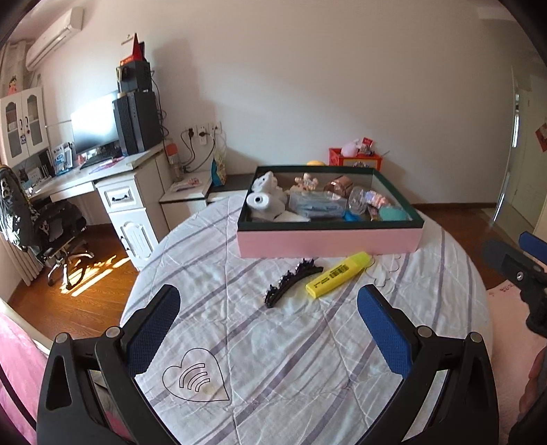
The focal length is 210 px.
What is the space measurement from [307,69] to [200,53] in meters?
0.711

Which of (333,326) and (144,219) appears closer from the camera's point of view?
(333,326)

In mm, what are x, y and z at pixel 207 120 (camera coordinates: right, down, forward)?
(-439, -685, 1276)

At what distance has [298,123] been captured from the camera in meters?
1.336

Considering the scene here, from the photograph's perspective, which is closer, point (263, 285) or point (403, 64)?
point (263, 285)

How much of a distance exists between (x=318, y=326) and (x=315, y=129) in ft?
4.573

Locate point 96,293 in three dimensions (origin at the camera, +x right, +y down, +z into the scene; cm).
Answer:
(-122.8, 49.3, 104.1)

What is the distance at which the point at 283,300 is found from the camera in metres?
0.242

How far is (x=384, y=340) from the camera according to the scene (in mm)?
72

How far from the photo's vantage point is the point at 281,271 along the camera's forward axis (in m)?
0.284

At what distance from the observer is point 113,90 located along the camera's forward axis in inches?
40.53

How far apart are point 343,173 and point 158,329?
47.9 centimetres

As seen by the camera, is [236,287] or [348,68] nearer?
[236,287]

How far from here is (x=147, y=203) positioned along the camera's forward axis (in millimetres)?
1015

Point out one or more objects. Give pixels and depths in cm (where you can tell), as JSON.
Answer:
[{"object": "clear plastic container", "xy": [315, 203]}, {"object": "bed", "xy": [279, 343], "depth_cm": 19.5}, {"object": "black hair clip", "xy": [292, 282], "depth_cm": 26.0}, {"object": "pink box", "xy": [327, 240], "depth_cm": 29.0}, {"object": "yellow highlighter", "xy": [337, 279], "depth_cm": 25.4}, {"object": "white roll", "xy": [259, 202], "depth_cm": 32.8}]

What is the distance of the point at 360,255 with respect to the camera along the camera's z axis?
0.924 ft

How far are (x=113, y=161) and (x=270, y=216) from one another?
121.8 cm

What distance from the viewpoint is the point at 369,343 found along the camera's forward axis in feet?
0.604
